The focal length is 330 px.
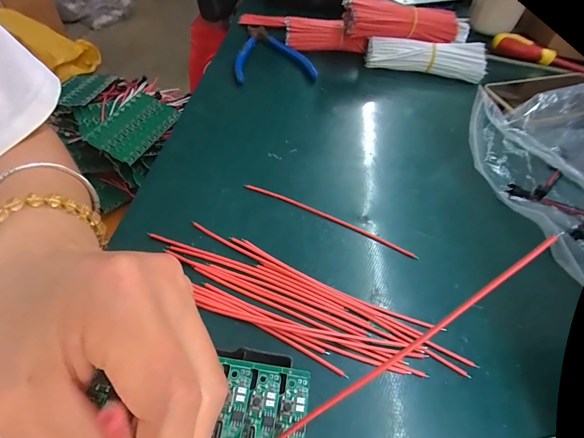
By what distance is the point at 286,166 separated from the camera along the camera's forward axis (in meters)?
0.291

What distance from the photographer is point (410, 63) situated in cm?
40.0

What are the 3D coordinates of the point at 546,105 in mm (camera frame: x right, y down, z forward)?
(242, -108, 310)

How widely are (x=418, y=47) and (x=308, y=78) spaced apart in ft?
0.452

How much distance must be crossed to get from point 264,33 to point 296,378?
442 mm

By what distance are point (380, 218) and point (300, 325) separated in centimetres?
11.2

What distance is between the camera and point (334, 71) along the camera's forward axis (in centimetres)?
41.9

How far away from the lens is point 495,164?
0.310 meters

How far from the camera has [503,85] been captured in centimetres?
40.4

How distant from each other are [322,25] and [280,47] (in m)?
0.059

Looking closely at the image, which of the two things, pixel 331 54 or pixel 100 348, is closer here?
pixel 100 348

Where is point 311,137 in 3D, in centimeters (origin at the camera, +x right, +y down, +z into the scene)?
(2.0, -8.2, 33.0)

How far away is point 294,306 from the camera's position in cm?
20.8

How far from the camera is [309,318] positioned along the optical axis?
0.669ft

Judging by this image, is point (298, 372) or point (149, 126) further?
point (149, 126)

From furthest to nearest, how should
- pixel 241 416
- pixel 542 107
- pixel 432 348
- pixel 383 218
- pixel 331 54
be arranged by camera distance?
pixel 331 54 > pixel 542 107 > pixel 383 218 > pixel 432 348 > pixel 241 416

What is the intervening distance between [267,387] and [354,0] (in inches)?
16.50

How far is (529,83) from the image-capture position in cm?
41.2

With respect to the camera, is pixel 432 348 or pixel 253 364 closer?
pixel 253 364

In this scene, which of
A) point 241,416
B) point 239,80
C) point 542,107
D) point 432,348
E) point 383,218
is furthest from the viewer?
point 239,80

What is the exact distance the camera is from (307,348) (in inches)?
7.60

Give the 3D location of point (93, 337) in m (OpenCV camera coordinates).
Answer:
(-0.056, 0.033, 0.092)
